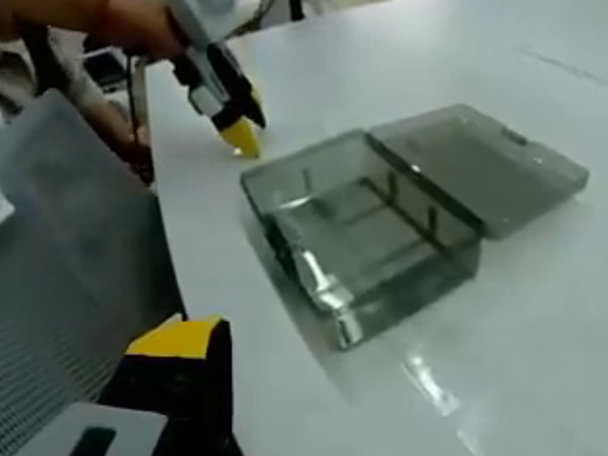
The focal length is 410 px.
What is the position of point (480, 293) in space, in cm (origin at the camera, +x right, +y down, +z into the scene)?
(11.3, 4.7, 25.4)

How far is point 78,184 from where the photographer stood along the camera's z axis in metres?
0.32

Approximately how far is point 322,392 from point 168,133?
417 millimetres

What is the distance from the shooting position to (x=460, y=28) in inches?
26.61

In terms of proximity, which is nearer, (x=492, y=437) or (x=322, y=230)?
(x=492, y=437)

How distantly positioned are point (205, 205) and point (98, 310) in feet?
0.55

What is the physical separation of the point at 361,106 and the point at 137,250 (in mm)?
313

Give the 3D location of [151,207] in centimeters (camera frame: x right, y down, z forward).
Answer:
(-16.0, -1.4, 40.8)

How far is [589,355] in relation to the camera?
195 millimetres

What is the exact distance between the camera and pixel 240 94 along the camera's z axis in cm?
45.2

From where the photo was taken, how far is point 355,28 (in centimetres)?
75.6

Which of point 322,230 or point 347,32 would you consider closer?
point 322,230

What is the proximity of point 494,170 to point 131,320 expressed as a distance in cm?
30.4

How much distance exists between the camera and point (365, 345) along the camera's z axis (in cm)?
24.8

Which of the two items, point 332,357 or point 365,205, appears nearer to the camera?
point 332,357

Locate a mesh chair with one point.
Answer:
[36, 332]

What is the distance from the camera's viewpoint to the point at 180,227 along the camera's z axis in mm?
375

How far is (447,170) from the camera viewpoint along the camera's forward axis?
315 mm

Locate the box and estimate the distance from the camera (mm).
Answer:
(367, 223), 328 mm
